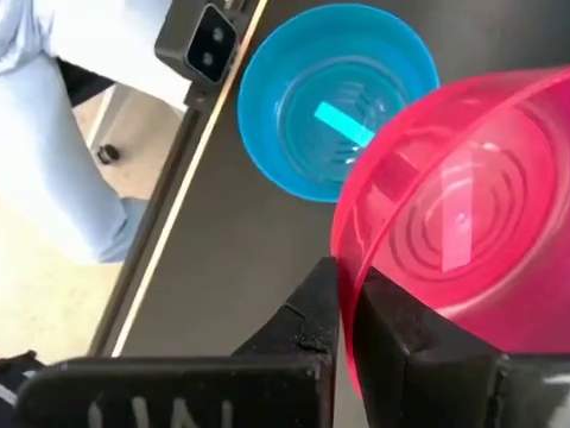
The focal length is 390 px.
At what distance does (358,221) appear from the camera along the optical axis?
0.10 meters

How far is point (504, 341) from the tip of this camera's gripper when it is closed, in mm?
72

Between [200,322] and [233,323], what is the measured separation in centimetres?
2.6

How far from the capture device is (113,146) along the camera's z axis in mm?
1233

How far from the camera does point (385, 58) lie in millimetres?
247

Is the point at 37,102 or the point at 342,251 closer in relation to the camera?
the point at 342,251

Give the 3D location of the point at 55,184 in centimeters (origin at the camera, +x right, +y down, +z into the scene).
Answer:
(-35.1, -4.5, 61.7)

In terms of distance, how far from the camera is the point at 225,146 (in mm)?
290

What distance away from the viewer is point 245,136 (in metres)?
0.24

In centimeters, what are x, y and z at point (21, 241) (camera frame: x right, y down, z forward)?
(-89.4, 9.5, 137.8)

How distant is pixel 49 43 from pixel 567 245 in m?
0.66

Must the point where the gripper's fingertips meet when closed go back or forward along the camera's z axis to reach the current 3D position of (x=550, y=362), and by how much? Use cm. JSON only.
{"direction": "back", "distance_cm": 7.3}

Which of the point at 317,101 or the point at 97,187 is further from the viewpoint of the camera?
the point at 97,187

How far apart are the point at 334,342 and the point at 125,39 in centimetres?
60.7

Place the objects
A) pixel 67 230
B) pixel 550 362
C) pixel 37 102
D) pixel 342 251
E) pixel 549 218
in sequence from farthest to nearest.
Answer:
1. pixel 67 230
2. pixel 37 102
3. pixel 549 218
4. pixel 342 251
5. pixel 550 362

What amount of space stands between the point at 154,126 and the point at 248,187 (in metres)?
1.04

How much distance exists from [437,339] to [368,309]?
0.061 ft

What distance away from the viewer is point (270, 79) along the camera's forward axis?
25.6 cm

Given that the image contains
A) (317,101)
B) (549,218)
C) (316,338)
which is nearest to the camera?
(316,338)

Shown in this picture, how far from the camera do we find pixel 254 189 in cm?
28.1

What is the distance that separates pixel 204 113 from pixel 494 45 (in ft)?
0.68

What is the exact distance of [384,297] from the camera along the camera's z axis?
0.08 meters

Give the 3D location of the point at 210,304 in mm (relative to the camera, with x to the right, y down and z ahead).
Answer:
(-53, 65, 283)

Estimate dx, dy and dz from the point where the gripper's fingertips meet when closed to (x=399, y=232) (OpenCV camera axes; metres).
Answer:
(0.021, -0.012, 0.023)

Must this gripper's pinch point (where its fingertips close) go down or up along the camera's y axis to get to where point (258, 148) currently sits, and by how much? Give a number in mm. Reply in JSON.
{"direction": "up", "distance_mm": 60}

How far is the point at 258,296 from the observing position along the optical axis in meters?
0.27

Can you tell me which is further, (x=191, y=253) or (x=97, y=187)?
(x=97, y=187)
